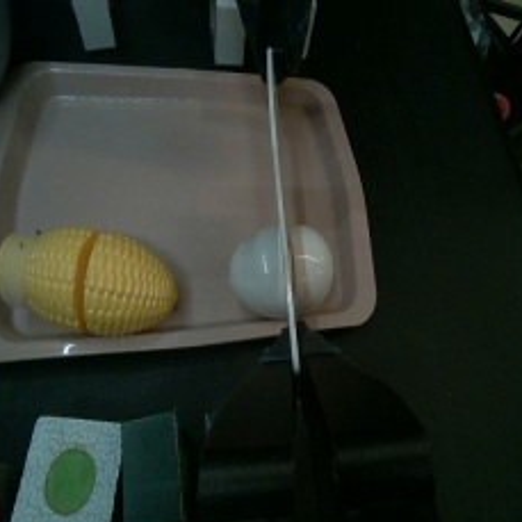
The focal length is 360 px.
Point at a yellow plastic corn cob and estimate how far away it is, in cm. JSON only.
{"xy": [90, 281], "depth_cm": 13.9}
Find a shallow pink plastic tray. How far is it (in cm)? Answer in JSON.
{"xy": [201, 103], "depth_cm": 22.3}
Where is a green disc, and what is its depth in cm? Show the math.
Location: (92, 477)
Edge pixels: (49, 471), (90, 492)
Apparent span = sqrt((90 - 49)^2 + (492 - 471)^2) = 46 px
Actual span ≈ 1.5 cm
Depth = focal length * actual span / apparent span = 360 * 1.5 / 46 = 11.7 cm
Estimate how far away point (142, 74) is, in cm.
21.0
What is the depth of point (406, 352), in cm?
20.1
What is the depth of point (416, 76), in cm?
27.7
